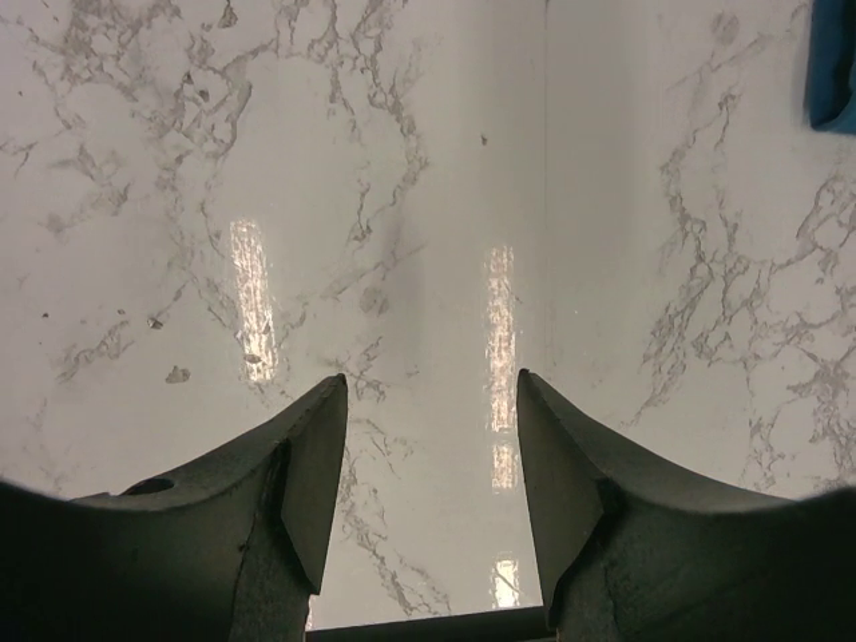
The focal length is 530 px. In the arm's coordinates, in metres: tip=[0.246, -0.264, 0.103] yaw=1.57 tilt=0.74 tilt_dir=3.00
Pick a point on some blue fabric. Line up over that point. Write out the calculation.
Blue fabric: pixel (831, 96)
Where the gripper would land: (406, 333)
Gap right in the picture ≈ 0.190 m
Gap up in the picture ≈ 0.105 m
Picture right, in the arm's axes = (cos(yaw), sin(yaw)) = (cos(1.57), sin(1.57)) = (0.001, 1.000)
Picture up, in the arm's axes = (-sin(yaw), cos(yaw)) = (-1.000, 0.001)
Move = gap right × picture right + gap up × picture up = 0.190 × (0.001, 1.000) + 0.105 × (-1.000, 0.001) = (-0.105, 0.190) m
Target = tip + move = (0.246, -0.264) + (-0.105, 0.190) = (0.141, -0.074) m
Distance to move = √((-0.105)² + 0.190²) = 0.217 m
Lined up before the move (within 0.02 m)? 0.217 ≥ 0.02, so no
